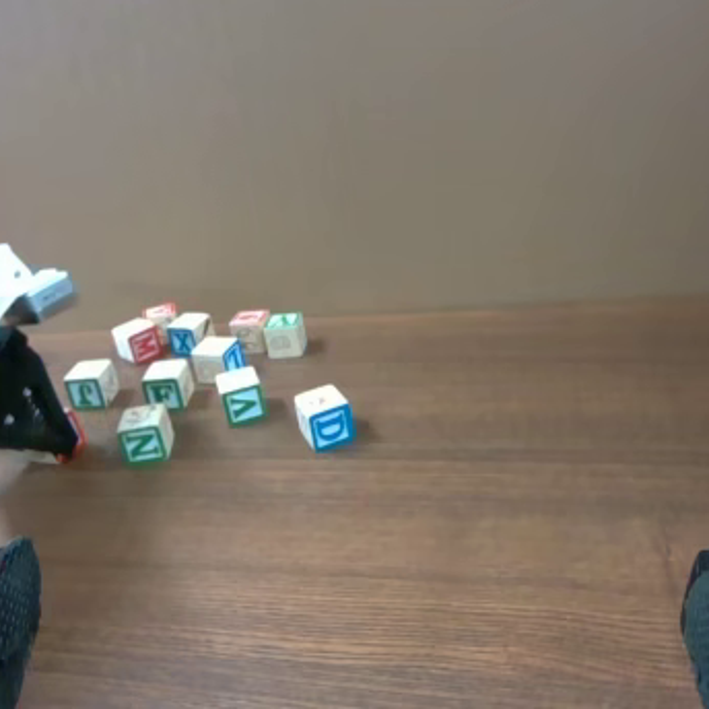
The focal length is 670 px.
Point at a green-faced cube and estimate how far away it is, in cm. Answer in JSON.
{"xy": [238, 382], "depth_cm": 49.8}
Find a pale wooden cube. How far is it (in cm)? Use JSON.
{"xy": [91, 378], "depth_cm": 54.2}
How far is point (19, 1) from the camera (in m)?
0.577
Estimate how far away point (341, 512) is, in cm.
39.6
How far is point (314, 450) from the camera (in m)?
0.458
